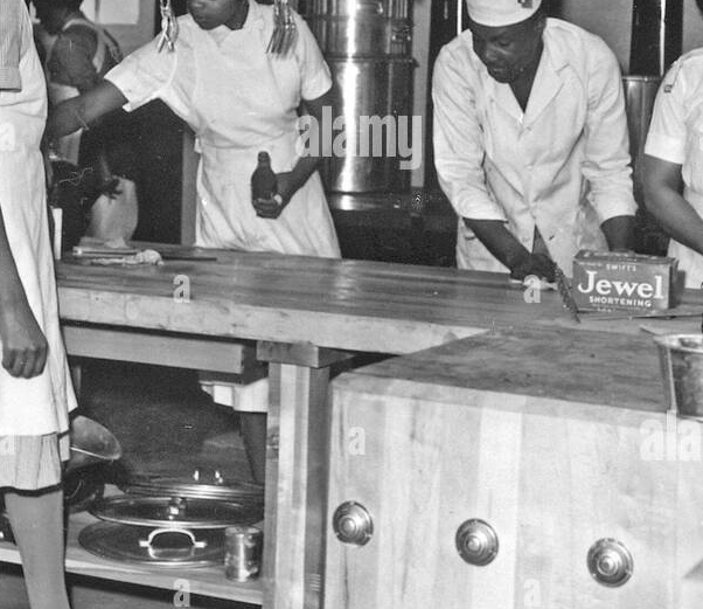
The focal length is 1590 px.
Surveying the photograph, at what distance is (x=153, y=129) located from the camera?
6757mm

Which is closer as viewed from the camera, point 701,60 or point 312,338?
point 312,338

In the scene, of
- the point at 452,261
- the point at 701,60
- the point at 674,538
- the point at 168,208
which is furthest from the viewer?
the point at 168,208

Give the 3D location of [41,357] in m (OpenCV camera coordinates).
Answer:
(-0.58, 0.10, 2.99)

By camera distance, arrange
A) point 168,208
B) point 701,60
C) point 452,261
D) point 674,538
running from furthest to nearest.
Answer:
1. point 168,208
2. point 452,261
3. point 701,60
4. point 674,538

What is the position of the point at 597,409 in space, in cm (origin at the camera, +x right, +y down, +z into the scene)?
(34, 14, 218)

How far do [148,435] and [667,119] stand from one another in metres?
2.86

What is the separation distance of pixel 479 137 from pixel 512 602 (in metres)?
2.16

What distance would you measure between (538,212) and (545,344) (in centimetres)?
158

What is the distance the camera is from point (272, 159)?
172 inches

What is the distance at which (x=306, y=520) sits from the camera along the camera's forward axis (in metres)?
3.07

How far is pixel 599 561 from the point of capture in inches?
84.4

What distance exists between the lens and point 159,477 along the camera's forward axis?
13.3 feet

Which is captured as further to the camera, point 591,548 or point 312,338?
point 312,338

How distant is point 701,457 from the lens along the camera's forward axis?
2.11 m

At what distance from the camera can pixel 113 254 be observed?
3716 millimetres

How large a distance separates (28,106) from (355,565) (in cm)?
119

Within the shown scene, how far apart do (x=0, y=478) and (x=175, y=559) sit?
629 millimetres

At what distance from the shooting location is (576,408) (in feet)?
7.20

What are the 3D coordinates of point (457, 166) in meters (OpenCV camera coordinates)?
(0.28, -0.36, 4.13)

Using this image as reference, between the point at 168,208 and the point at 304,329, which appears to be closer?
the point at 304,329

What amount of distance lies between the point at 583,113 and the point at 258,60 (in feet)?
2.91

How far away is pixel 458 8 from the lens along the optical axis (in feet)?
18.6
